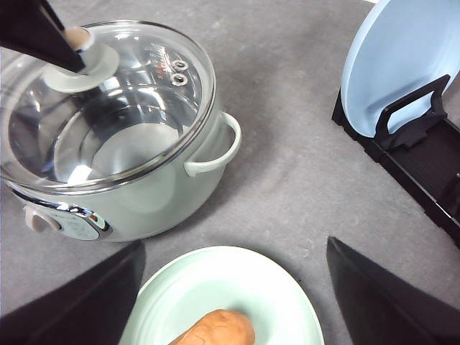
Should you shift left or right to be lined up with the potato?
left
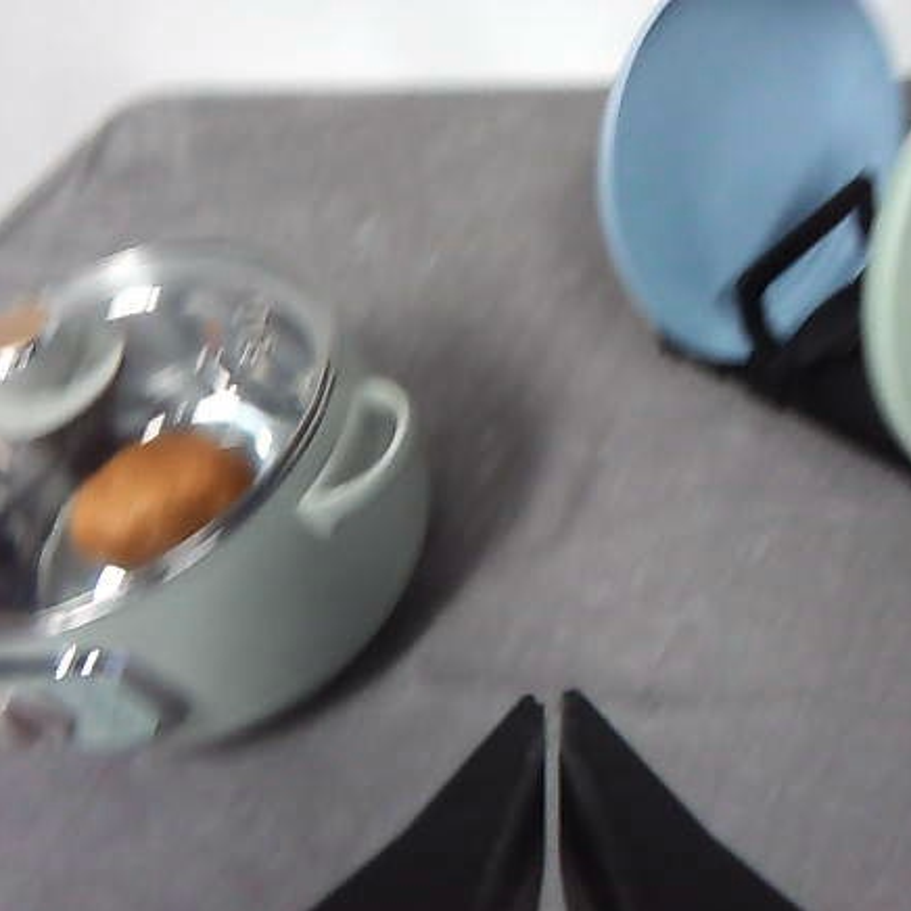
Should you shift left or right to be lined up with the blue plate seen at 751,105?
right
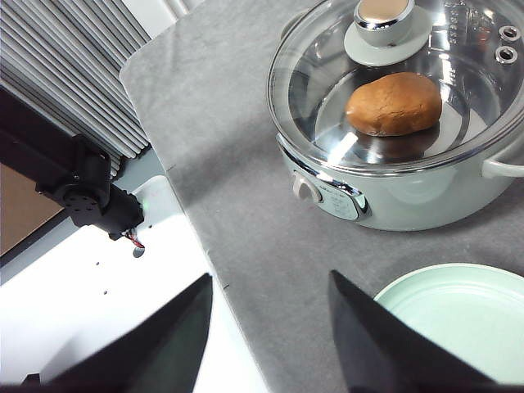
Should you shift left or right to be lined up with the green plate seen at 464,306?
right
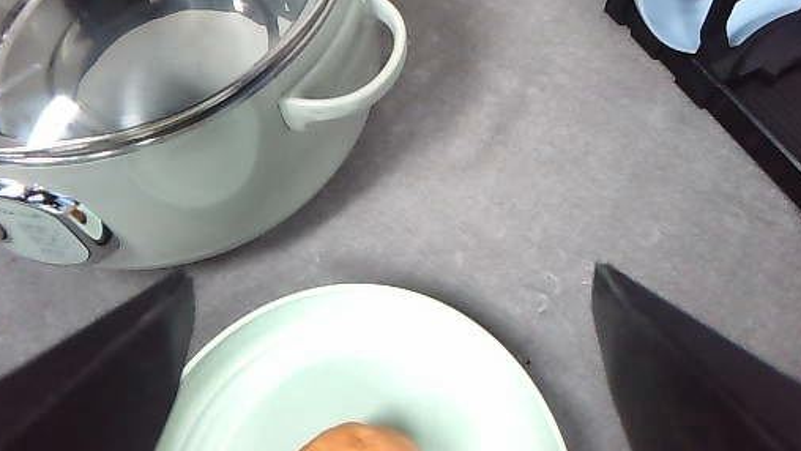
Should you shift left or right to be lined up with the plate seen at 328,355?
left
